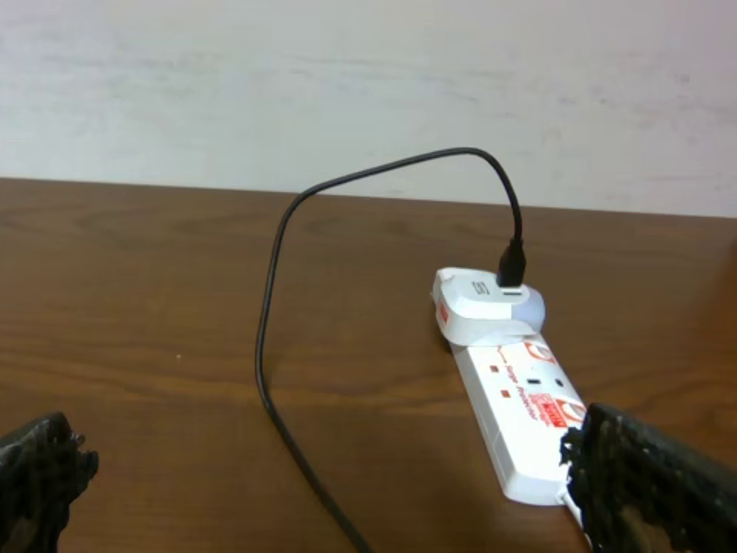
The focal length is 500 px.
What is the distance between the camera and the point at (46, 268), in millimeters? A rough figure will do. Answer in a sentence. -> The image puts the point at (46, 268) at a depth of 409 mm.
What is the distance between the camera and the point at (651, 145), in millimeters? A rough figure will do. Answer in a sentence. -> The image puts the point at (651, 145) at a depth of 618 mm.
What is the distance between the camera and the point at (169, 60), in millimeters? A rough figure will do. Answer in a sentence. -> The image puts the point at (169, 60) at a depth of 516 mm.
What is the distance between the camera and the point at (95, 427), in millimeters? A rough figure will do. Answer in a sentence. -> The image puts the point at (95, 427) at a depth of 278 mm.
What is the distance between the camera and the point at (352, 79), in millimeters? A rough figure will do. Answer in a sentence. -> The image puts the point at (352, 79) at a depth of 547 mm.
